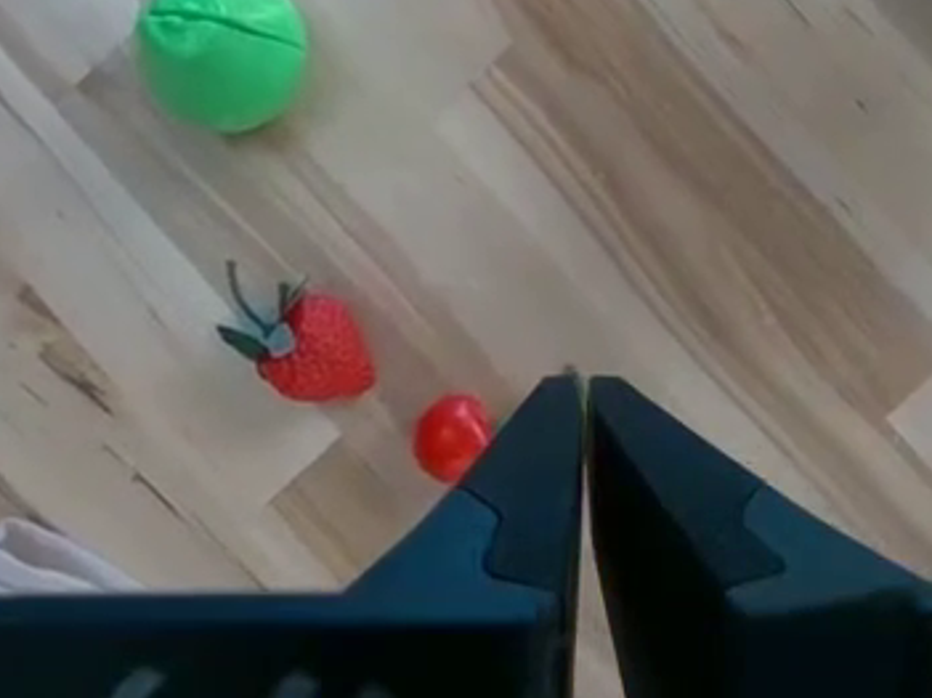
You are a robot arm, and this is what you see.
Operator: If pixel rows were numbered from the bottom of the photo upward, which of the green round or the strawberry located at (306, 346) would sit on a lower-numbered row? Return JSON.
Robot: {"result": "the strawberry"}
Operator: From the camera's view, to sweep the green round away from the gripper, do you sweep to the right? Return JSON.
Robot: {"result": "no"}
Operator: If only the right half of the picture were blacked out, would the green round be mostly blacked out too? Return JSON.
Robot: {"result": "no"}
